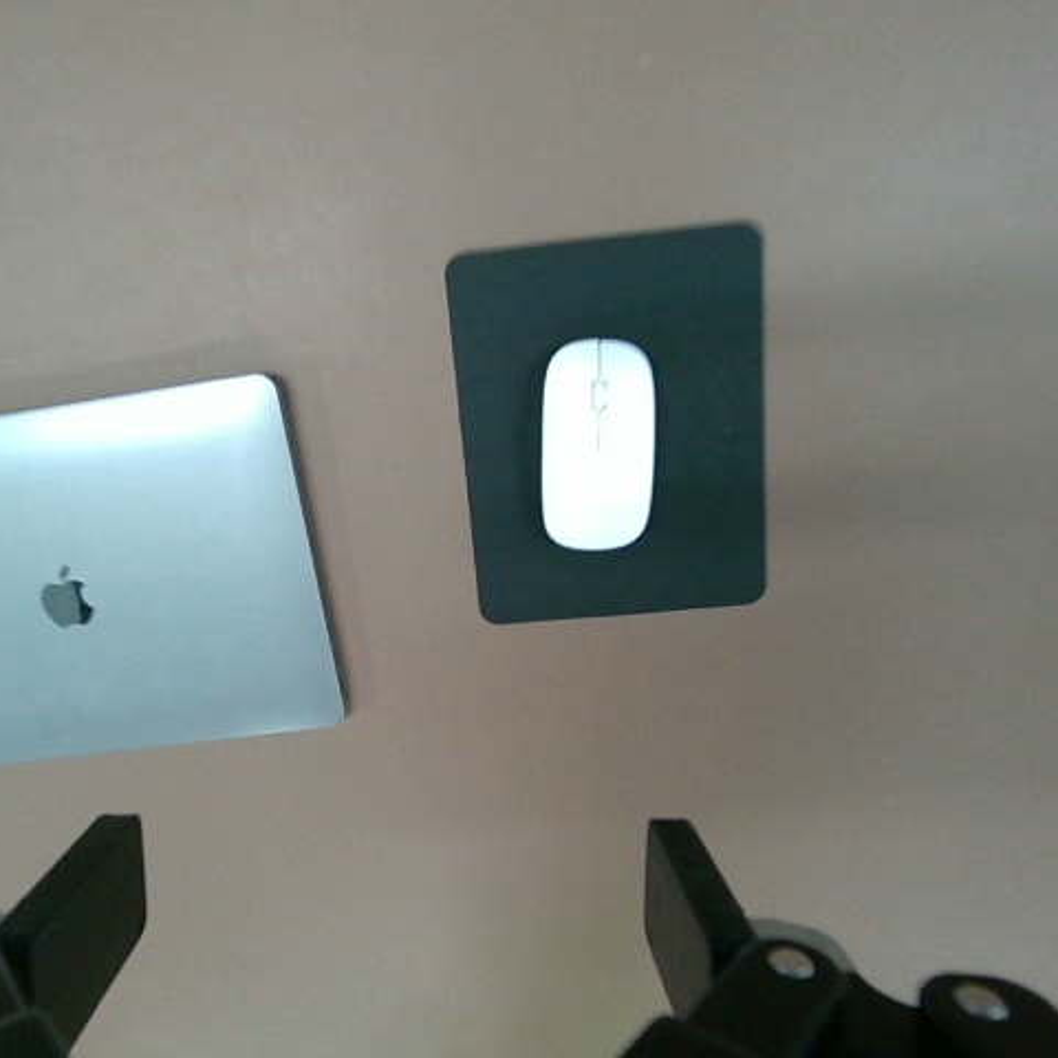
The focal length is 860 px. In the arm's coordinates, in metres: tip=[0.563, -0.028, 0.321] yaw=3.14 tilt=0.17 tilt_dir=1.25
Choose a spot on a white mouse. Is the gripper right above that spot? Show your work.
White mouse: at (600, 395)
Where the gripper would land: (460, 501)
Gap right in the picture ≈ 0.074 m
Gap up in the picture ≈ 0.060 m
Picture right, in the arm's axes = (cos(yaw), sin(yaw)) = (cos(3.14), sin(3.14)) = (-1.000, 0.002)
Picture up, in the arm's axes = (-sin(yaw), cos(yaw)) = (-0.002, -1.000)
Move = gap right * picture right + gap up * picture up = 0.074 * (-1.000, 0.002) + 0.060 * (-0.002, -1.000) = (-0.074, -0.060) m
New position = tip + move = (0.563, -0.028) + (-0.074, -0.060) = (0.489, -0.088) m
Distance to move = sqrt((-0.074)^2 + (-0.060)^2) = 0.095 m
Lined up (within 0.02 m)? 0.095 >= 0.02, so no
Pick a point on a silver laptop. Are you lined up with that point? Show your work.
Silver laptop: at (76, 578)
Where the gripper would land: (460, 501)
Gap right in the picture ≈ -0.226 m
Gap up in the picture ≈ -0.042 m
Picture right, in the arm's axes = (cos(yaw), sin(yaw)) = (cos(3.14), sin(3.14)) = (-1.000, 0.002)
Picture up, in the arm's axes = (-sin(yaw), cos(yaw)) = (-0.002, -1.000)
Move = gap right * picture right + gap up * picture up = -0.226 * (-1.000, 0.002) + (-0.042) * (-0.002, -1.000) = (0.226, 0.042) m
New position = tip + move = (0.563, -0.028) + (0.226, 0.042) = (0.789, 0.014) m
Distance to move = sqrt(0.226^2 + 0.042^2) = 0.230 m
Lined up (within 0.02 m)? 0.230 >= 0.02, so no
